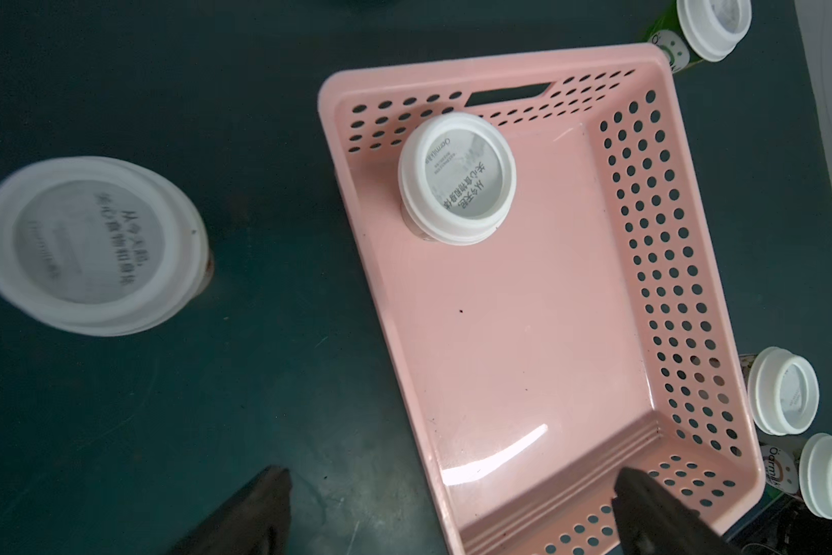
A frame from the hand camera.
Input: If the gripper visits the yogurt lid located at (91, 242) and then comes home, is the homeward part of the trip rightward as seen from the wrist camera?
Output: Yes
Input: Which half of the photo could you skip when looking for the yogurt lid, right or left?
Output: Right
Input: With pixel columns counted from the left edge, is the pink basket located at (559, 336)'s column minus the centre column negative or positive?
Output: Positive
